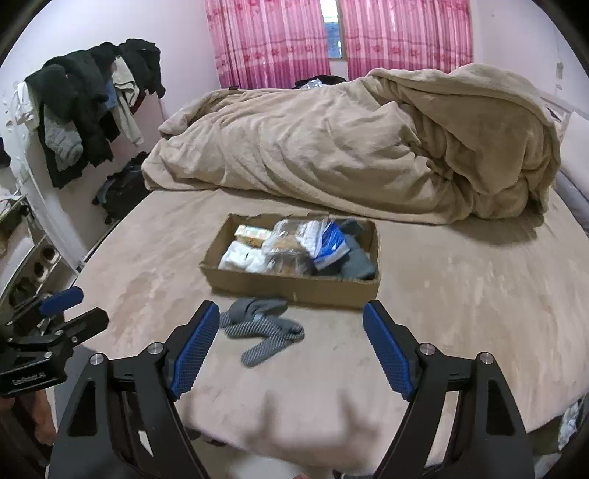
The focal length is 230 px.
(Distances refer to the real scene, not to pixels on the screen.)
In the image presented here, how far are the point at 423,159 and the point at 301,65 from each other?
246.1 centimetres

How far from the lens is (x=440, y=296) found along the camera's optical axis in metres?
0.298

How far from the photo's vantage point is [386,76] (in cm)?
39.6

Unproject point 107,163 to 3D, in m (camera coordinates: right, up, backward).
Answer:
(-1.393, 0.590, -1.228)

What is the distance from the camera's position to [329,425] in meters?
0.200

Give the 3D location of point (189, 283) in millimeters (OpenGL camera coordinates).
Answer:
(-180, -75, -368)

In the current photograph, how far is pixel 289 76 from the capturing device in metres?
2.134

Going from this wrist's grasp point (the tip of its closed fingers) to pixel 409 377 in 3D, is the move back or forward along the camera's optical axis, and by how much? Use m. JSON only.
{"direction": "back", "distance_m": 0.067}

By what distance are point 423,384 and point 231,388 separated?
10.48 inches

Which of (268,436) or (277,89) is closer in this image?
(268,436)

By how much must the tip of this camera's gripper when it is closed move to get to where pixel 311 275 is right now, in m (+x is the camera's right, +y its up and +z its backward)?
(0.028, -0.010, -0.184)

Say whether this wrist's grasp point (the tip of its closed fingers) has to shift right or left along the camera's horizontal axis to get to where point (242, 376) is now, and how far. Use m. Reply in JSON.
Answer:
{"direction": "left", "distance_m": 0.065}

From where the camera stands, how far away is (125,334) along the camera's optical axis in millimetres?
299

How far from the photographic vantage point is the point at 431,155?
0.392 metres

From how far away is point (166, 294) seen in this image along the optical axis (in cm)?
35.2

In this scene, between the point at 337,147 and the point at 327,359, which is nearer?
the point at 327,359

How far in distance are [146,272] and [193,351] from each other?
408 millimetres

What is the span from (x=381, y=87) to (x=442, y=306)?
506 mm

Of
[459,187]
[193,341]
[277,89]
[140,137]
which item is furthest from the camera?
[140,137]

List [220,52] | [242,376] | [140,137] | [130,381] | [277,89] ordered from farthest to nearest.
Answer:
[220,52] → [140,137] → [277,89] → [242,376] → [130,381]

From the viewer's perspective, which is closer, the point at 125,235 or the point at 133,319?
the point at 133,319

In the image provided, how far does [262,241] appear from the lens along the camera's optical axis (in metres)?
0.364

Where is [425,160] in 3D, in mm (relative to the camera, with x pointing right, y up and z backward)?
(269, 162, -377)

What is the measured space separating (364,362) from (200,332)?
0.237 m

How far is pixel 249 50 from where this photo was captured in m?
1.953

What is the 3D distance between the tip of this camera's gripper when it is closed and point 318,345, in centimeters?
17.9

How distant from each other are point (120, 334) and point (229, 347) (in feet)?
0.739
